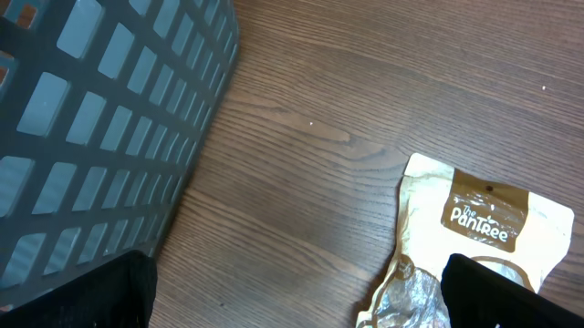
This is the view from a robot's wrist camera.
Suppose the image is mirrored so that its top and bottom trade places. Is the grey lattice basket seen at (116, 65) then on the left or right side?
left
In a per-half count of items, which half's total, right or left, does the grey lattice basket seen at (116, 65) not add to?
right
